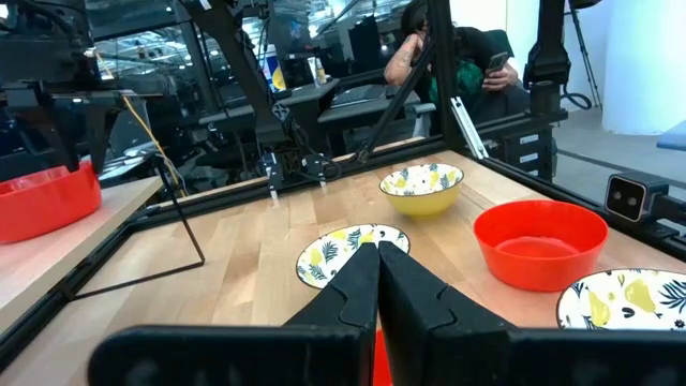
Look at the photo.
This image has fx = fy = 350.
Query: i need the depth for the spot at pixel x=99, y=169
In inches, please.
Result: 14.5 in.
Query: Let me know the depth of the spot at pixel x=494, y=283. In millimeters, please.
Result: 353 mm.
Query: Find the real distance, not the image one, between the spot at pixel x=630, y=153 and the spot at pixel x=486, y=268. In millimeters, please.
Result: 2983 mm.
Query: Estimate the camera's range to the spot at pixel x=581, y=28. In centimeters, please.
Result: 339.8 cm.
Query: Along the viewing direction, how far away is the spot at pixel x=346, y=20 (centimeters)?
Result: 264.8 cm.
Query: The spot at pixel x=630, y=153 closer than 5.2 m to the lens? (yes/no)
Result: Yes.
